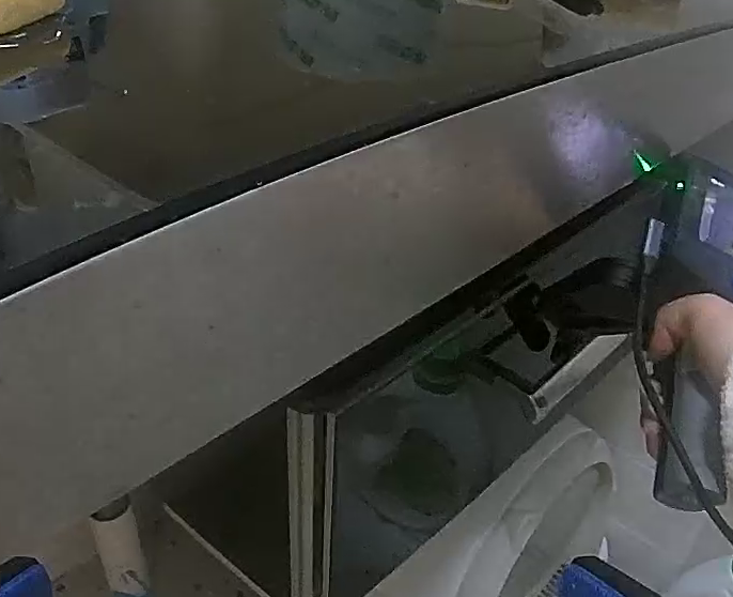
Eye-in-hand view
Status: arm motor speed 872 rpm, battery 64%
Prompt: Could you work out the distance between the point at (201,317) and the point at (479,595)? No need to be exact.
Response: 544 mm.

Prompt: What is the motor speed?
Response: 872 rpm

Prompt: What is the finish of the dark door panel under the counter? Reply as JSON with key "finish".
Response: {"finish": "glossy"}

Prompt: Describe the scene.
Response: A dark-topped counter with a broad grey metal edge runs diagonally across the view, with a glossy dark door panel beneath it. At the right, a hand holds a dark device near a black cable, and green light shines near the counter's edge. Something white and rounded sits below, and blue gripper tips show at the bottom corners.

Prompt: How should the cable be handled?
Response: Move it gently and keep it from snagging or being pulled tight.

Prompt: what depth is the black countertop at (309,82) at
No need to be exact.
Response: 227 mm.

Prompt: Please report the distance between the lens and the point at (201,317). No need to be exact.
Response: 179 mm.

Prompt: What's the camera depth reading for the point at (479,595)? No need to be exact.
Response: 645 mm.

